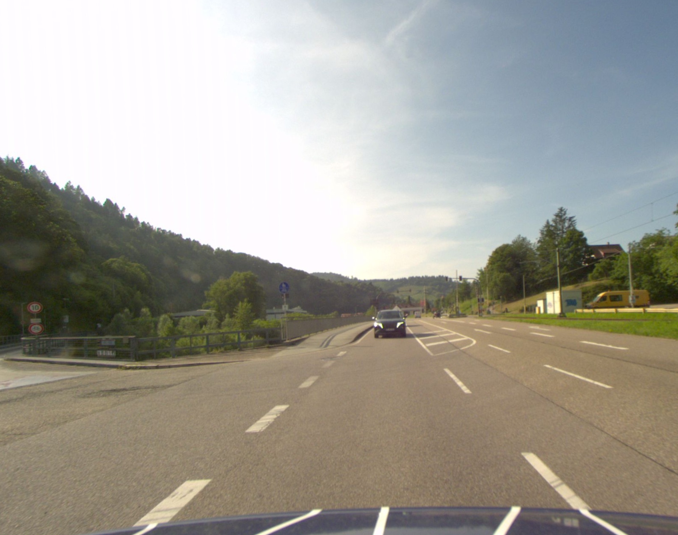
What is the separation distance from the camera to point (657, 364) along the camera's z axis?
7.38 metres

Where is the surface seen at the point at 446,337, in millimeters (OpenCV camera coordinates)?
(4894, 3140, 16351)

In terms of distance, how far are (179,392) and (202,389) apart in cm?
50

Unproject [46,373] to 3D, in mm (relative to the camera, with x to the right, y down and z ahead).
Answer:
(-10694, 4098, 15546)

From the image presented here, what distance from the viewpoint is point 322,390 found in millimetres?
8331

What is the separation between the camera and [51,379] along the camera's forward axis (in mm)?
13748

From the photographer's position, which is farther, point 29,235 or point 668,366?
point 29,235

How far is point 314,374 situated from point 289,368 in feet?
6.24

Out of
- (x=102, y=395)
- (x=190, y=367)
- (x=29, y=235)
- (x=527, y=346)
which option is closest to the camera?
(x=102, y=395)

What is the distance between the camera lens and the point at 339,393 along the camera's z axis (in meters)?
7.85

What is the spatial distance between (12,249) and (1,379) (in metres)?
71.3

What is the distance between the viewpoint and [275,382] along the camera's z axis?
980cm

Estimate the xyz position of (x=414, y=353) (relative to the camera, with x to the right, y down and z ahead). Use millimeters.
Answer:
(2424, 2694, 11516)

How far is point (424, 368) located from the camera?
338 inches

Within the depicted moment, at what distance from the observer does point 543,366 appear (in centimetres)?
804

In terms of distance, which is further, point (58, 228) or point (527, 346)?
point (58, 228)

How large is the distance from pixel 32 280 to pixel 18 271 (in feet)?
23.5

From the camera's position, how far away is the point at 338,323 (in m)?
36.5

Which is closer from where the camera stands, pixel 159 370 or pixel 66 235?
pixel 159 370

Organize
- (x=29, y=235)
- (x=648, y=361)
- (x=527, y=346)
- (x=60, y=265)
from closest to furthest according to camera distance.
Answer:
(x=648, y=361), (x=527, y=346), (x=29, y=235), (x=60, y=265)

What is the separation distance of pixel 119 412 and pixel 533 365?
8614mm

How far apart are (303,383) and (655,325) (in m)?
13.7

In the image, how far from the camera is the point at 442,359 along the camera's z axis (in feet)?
32.0
